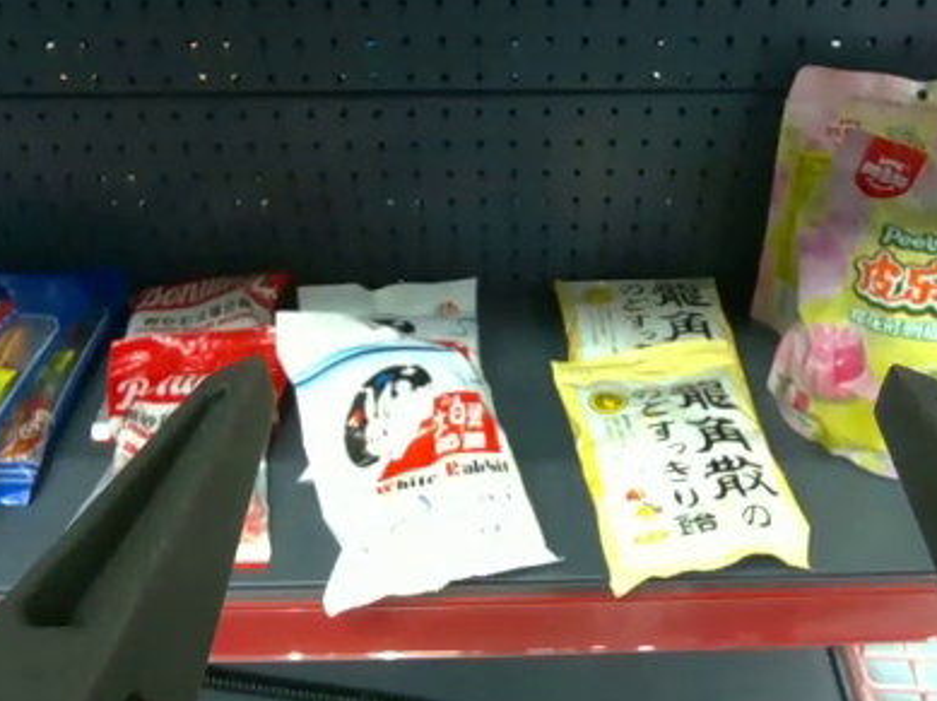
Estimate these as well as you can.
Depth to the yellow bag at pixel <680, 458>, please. 19.1 inches
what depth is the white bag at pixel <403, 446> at 18.2 inches
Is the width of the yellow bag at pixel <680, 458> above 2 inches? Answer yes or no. Yes
